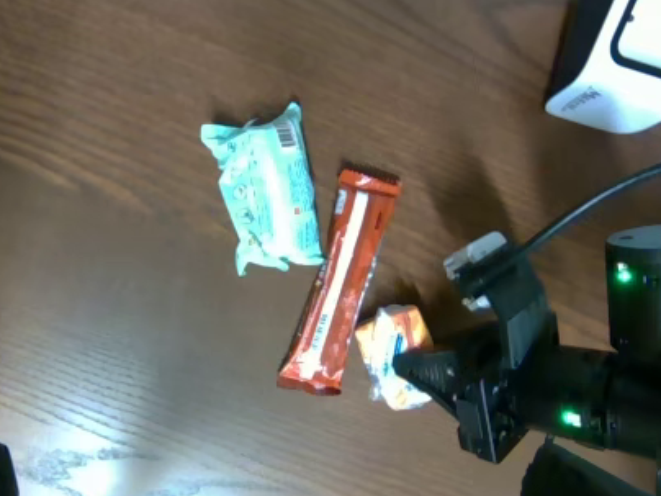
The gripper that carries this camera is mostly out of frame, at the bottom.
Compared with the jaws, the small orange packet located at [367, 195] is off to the right.
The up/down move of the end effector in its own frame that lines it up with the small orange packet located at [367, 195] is 2 inches down.
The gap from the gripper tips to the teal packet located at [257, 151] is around 13 inches.
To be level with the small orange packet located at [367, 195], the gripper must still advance 13 inches.
